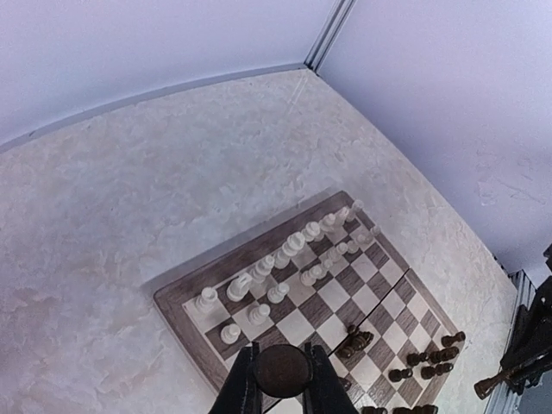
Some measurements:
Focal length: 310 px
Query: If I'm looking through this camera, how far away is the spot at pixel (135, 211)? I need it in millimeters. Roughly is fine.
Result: Approximately 316mm
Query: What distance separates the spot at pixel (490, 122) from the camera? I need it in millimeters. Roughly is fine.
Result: Approximately 502mm
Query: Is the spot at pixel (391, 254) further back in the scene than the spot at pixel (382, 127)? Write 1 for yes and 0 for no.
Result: 0
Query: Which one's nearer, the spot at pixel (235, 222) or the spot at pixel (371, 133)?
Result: The spot at pixel (235, 222)
